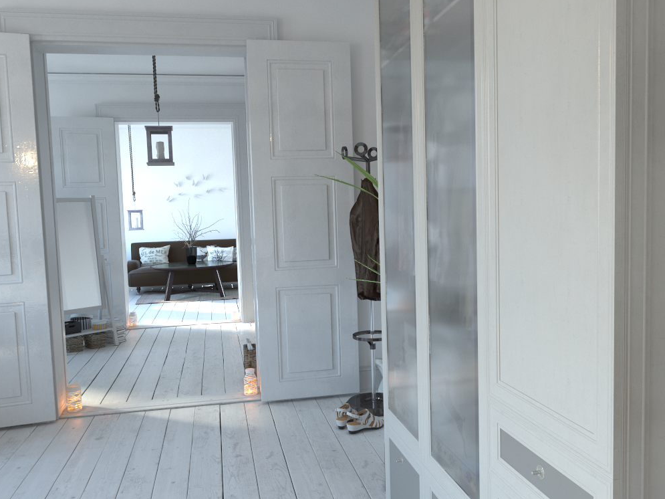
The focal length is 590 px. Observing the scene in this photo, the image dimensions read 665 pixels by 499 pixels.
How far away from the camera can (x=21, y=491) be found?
9.00ft

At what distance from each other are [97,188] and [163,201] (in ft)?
13.5

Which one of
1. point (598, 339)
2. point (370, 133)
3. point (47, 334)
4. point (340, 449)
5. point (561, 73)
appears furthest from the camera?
point (370, 133)

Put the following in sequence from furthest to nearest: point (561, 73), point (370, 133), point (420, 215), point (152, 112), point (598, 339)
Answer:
1. point (152, 112)
2. point (370, 133)
3. point (420, 215)
4. point (561, 73)
5. point (598, 339)

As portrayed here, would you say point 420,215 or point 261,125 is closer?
point 420,215

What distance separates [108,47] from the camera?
12.2ft

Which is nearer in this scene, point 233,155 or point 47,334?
point 47,334

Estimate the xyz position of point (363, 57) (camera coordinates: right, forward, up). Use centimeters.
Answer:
(21, 398, 128)

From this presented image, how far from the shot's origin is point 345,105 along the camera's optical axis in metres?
3.89

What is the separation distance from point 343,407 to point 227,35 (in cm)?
242

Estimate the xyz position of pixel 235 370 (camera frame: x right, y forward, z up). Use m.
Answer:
(-0.78, 4.76, -0.98)

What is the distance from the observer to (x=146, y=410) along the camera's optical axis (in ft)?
12.6

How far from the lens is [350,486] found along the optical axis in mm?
2685

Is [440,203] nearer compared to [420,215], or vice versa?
[420,215]

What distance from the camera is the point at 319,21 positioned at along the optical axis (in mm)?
3914

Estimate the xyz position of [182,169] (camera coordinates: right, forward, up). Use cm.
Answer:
(-266, 1056, 142)

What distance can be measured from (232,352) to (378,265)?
2.39 meters

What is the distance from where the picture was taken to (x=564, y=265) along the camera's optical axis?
44.8 inches

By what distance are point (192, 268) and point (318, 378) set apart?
5.25 metres

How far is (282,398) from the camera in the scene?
3.91 metres

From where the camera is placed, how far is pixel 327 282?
155 inches

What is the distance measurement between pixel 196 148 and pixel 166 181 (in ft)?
2.61

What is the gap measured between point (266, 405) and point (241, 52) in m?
2.32
